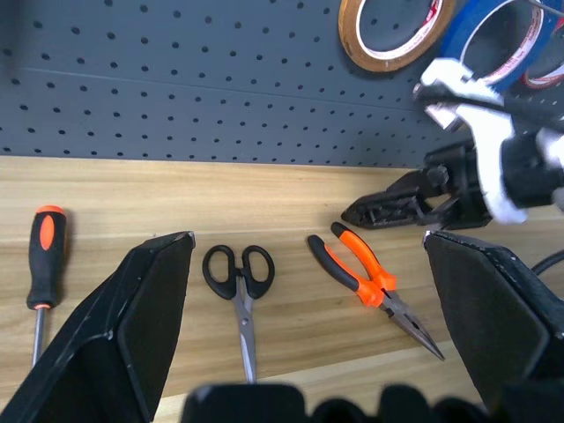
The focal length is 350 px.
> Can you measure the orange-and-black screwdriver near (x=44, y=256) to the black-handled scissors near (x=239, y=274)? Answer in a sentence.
The orange-and-black screwdriver near (x=44, y=256) and the black-handled scissors near (x=239, y=274) sit about 6.4 inches from each other.
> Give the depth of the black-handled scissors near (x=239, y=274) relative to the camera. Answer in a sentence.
The black-handled scissors near (x=239, y=274) lie at roughly 13.2 inches from the camera.
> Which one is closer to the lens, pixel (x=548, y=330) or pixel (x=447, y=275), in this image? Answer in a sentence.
Of pixel (x=447, y=275) and pixel (x=548, y=330), the one nearer the lens is pixel (x=548, y=330).
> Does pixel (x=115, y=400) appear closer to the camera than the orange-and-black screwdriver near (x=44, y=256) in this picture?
Yep
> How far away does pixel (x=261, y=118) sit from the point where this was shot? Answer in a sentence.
Pixel (x=261, y=118) appears at a camera distance of 15.5 inches.
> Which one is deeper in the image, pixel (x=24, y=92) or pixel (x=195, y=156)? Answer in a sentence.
From the camera's viewpoint, the farther of pixel (x=195, y=156) and pixel (x=24, y=92) is pixel (x=195, y=156).
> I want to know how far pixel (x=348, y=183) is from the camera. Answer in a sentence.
The photo places pixel (x=348, y=183) at a depth of 18.5 inches.
